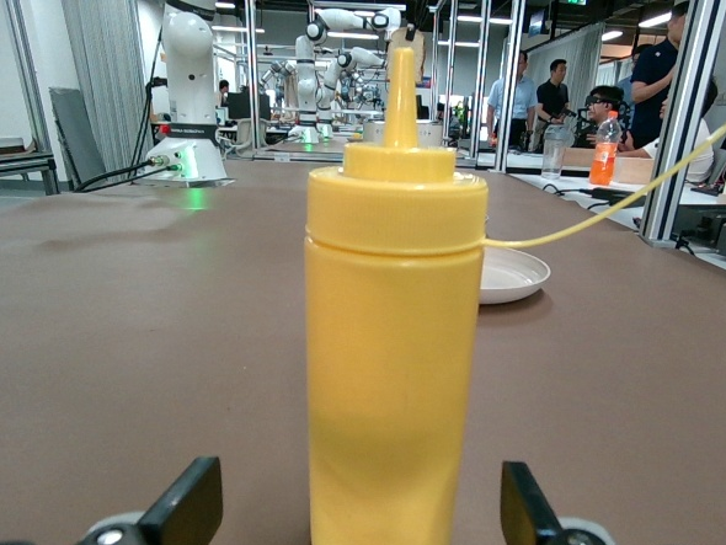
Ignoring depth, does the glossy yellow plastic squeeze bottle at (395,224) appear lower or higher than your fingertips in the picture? Higher.
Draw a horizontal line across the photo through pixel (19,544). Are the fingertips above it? Yes.
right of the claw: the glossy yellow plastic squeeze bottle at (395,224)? Yes.
